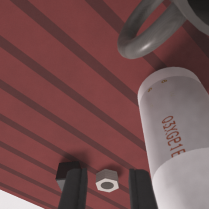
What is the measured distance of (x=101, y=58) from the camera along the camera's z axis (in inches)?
7.01

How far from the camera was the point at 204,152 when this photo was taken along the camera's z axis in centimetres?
11.0

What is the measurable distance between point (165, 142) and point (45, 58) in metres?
0.12

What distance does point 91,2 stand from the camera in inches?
6.00

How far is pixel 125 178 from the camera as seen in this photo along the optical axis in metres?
0.28

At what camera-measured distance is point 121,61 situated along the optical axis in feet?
0.59

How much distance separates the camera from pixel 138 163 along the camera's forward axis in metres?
0.26

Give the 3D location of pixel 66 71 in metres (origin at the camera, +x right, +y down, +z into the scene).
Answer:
(-0.032, -0.028, 0.185)

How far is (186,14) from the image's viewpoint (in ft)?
0.27

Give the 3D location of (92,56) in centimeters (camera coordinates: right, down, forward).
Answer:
(-1.0, -3.9, 17.7)

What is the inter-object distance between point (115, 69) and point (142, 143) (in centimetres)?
9.6

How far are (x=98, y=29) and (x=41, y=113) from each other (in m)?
0.10

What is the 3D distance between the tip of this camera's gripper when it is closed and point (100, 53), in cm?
11.2

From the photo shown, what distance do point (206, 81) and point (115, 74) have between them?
0.08 m

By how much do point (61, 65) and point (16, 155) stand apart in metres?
0.13

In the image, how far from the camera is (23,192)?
0.30 meters

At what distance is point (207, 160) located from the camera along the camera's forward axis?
106 millimetres

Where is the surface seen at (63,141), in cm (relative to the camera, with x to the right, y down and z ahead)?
(-4.4, 4.1, 23.8)

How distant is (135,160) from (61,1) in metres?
0.18
